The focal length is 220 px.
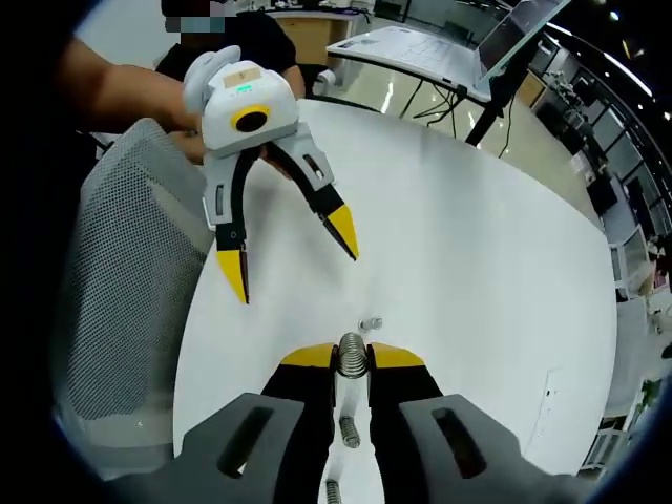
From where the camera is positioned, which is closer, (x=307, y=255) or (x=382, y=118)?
(x=307, y=255)

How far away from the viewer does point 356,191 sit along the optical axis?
0.983ft

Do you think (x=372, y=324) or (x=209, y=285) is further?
(x=209, y=285)

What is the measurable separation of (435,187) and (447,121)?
174.4 centimetres

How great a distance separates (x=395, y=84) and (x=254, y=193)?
2.25m

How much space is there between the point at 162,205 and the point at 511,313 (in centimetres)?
48.5

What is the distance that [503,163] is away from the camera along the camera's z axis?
0.38 metres

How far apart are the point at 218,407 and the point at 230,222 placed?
0.21 metres

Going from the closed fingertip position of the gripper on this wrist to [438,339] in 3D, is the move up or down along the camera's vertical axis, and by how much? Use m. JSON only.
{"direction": "down", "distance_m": 0.046}

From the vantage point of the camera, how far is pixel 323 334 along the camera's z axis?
22.5 centimetres

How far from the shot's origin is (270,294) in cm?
23.5

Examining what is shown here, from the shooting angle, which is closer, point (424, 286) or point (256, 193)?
point (424, 286)

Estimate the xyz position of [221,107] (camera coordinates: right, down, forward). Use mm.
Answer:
(-76, -88, 101)

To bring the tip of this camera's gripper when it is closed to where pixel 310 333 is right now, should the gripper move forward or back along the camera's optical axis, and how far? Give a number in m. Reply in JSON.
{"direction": "forward", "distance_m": 0.098}

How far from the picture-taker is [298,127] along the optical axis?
17.3 cm

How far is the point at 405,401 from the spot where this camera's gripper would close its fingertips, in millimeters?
70

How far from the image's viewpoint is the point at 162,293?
20.0 centimetres

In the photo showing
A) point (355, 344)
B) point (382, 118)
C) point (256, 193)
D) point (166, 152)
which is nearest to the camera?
point (355, 344)

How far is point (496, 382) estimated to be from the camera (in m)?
0.21

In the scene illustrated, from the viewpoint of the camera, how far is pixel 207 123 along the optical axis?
0.355 feet

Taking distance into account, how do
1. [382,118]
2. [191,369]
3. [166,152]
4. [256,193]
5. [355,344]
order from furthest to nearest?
[382,118] → [256,193] → [191,369] → [166,152] → [355,344]

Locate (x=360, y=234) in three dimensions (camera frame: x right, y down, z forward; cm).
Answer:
(2.0, -1.8, 27.4)

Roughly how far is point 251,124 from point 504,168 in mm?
492

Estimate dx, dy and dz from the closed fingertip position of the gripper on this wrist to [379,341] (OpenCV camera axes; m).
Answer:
(0.034, 0.039, 0.101)

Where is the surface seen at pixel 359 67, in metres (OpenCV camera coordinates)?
(0.162, -1.930, 1.782)

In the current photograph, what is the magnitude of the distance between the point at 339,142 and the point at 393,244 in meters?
0.19

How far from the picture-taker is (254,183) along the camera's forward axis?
0.953 ft
